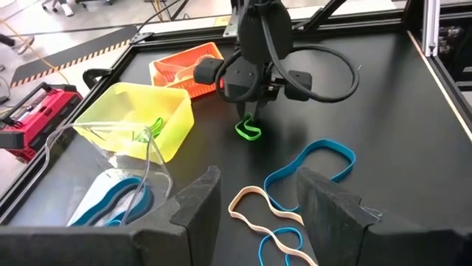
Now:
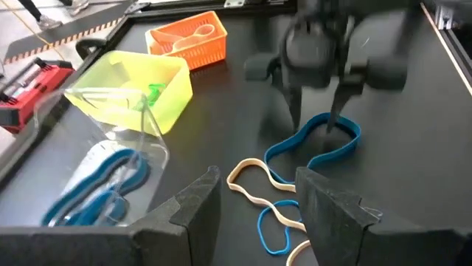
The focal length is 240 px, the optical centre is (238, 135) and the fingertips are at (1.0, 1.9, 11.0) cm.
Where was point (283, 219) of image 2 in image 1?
[283, 246]
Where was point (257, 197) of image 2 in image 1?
[257, 225]
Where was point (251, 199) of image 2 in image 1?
[251, 226]
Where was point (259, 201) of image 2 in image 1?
[259, 229]
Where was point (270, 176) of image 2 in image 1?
[269, 204]
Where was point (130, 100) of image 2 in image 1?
[135, 131]
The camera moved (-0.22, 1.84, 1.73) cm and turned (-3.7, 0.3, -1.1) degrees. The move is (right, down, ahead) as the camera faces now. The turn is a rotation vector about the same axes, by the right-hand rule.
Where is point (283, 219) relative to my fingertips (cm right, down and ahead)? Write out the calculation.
In image 1: (283, 246)
Lens distortion: small
Corrected for the turn = (283, 246) rotated by (3.7, -0.3, 1.1) degrees = (279, 228)
Shift in y = 228 − 219 = 9 px, too small to triangulate
Depth ≈ 26.9 cm
Right of the camera = (x − centre x) × depth / focal length = (283 − 238) × 26.9 / 240 = 5.0 cm
Down from the camera = (y − centre y) × depth / focal length = (219 − 135) × 26.9 / 240 = 9.4 cm
Offset = (right, down, depth) − fingertips = (5.0, 9.4, 26.9) − (1.0, 1.9, 11.0) = (4.0, 7.5, 15.9) cm
If I closed now, would that point be between the fingertips? no
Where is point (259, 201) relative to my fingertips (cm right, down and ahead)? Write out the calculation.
In image 1: (259, 229)
Lens distortion: small
Corrected for the turn = (259, 229) rotated by (3.7, -0.3, 1.1) degrees = (256, 212)
Shift in y = 212 − 201 = 11 px
Pixels from centre = 212 − 135 = 77 px
Depth = (focal length × move down − pixels from centre × move ahead) / shift = (240 × 1.84 − 77 × 1.73) / 11 = (441.6 − 133.21) / 11 = 308.39 / 11 = 28.0 cm
Right of the camera = (x − centre x) × depth / focal length = (259 − 238) × 28.0 / 240 = 2.5 cm
Down from the camera = (y − centre y) × depth / focal length = (201 − 135) × 28.0 / 240 = 7.7 cm
Offset = (right, down, depth) − fingertips = (2.5, 7.7, 28.0) − (1.0, 1.9, 11.0) = (1.5, 5.8, 17.0) cm
If I closed now, would that point be between the fingertips? no
